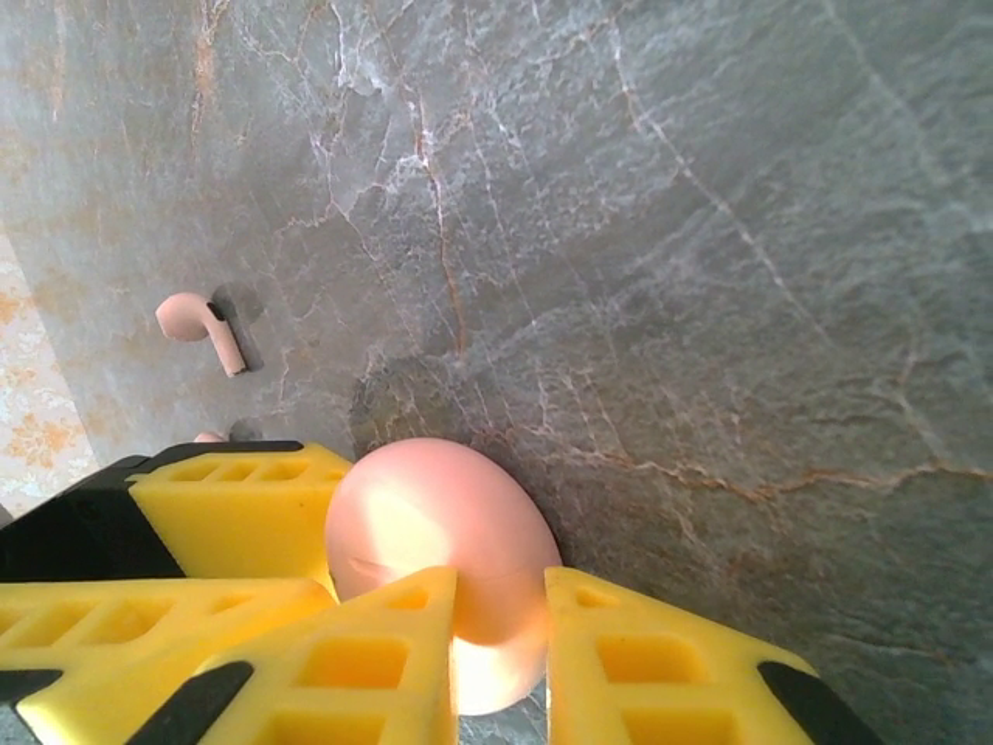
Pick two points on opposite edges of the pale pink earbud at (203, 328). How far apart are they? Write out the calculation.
Actual span ~ 2.7 cm
Edge pixels: (163, 303), (239, 351)
Apparent span = sqrt((239 - 163)**2 + (351 - 303)**2) = 90 px
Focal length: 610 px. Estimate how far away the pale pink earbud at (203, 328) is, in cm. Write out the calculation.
Depth = focal length * actual span / apparent span = 610 * 2.7 / 90 = 18.3 cm
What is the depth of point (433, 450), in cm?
10.8
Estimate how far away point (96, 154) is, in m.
0.239
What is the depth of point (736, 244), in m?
0.065
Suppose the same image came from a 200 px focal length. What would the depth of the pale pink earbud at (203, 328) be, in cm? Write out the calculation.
Depth = focal length * actual span / apparent span = 200 * 2.7 / 90 = 6.0 cm
